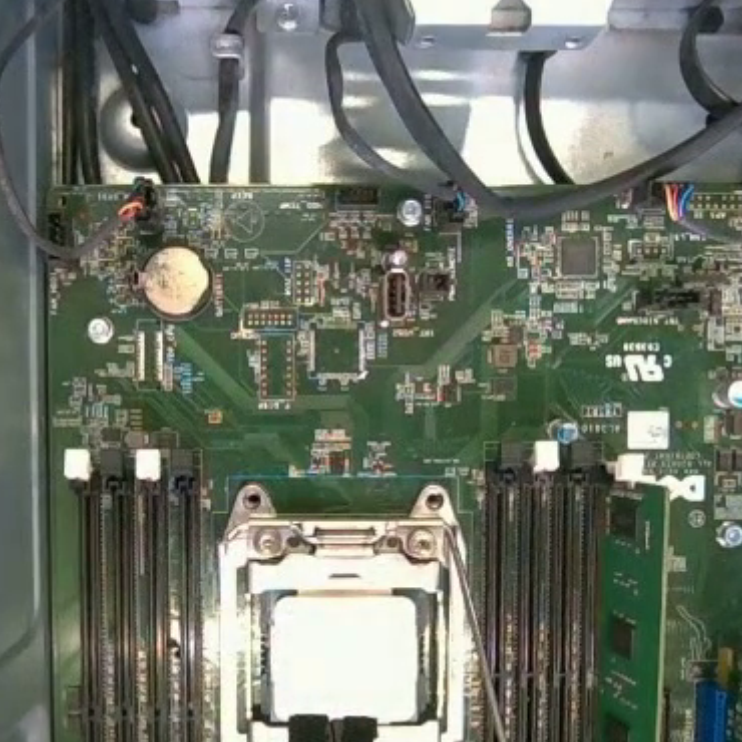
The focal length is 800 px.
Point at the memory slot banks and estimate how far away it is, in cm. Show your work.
Location: (137, 636)
Edges: (84, 639), (200, 638)
Apparent span = sqrt((200 - 84)**2 + (639 - 638)**2) = 116 px
Real span ~ 3.6 cm
Distance from the camera = focal length * real span / apparent span = 800 * 3.6 / 116 = 24.8 cm
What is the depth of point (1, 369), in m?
0.212
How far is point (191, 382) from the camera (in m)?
0.244
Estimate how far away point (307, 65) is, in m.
0.254
